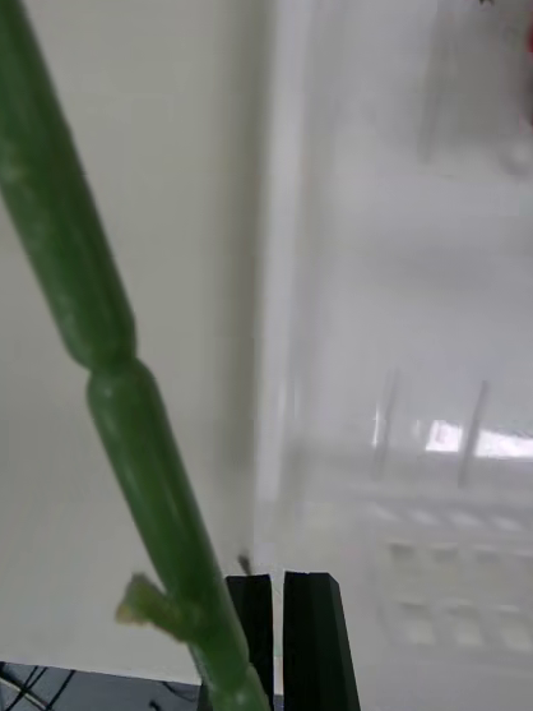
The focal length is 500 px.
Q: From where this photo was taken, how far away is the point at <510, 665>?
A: Its depth is about 35.0 cm.
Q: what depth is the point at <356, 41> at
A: The camera is 21.6 cm from the point at <356, 41>.
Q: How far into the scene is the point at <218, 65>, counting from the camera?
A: Somewhere near 22.6 cm.
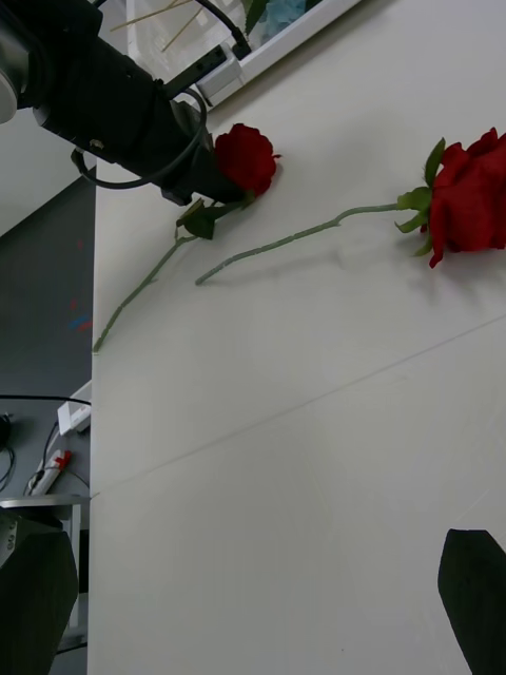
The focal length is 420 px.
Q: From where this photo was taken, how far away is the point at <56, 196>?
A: Its depth is about 267.7 cm.
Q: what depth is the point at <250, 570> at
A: The camera is 28.9 cm from the point at <250, 570>.
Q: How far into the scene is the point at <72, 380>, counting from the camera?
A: Somewhere near 177.0 cm.
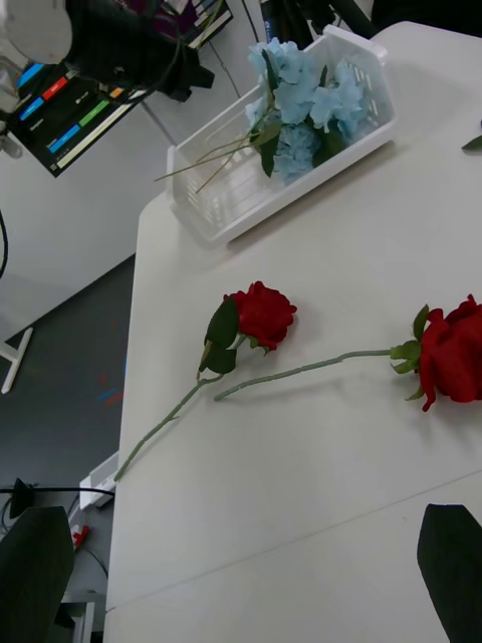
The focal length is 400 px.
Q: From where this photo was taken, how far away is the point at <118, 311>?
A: Its depth is about 244.1 cm.
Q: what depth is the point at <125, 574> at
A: The camera is 40.5 cm from the point at <125, 574>.
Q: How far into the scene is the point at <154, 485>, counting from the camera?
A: Somewhere near 45.3 cm.
